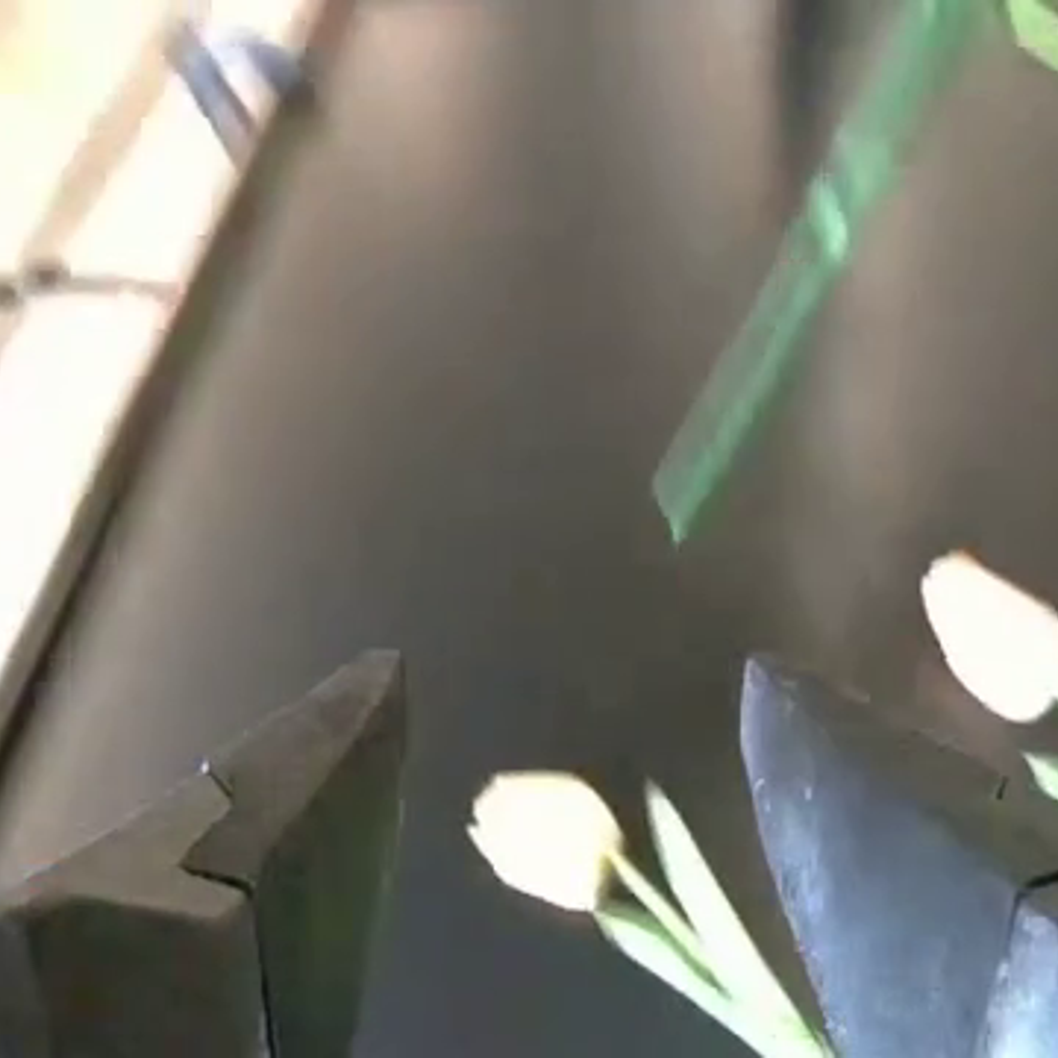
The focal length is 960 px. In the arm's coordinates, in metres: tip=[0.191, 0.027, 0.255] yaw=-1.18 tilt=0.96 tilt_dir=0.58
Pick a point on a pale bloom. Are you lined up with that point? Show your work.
Pale bloom: pixel (548, 839)
Spot straight below the gripper: (737, 1001)
Offset right in the image ≈ -0.060 m
Offset up in the image ≈ 0.056 m
Image right, in the arm's axes = (cos(yaw), sin(yaw)) = (cos(-1.18), sin(-1.18)) = (0.381, -0.925)
Image up, in the arm's axes = (-sin(yaw), cos(yaw)) = (0.925, 0.381)
Move = offset right * image right + offset up * image up = -0.060 * (0.381, -0.925) + 0.056 * (0.925, 0.381) = (0.029, 0.077) m
New position = tip + move = (0.191, 0.027) + (0.029, 0.077) = (0.220, 0.104) m
Distance to move = sqrt(0.029^2 + 0.077^2) = 0.082 m
Lined up (within 0.02 m)? 0.082 >= 0.02, so no
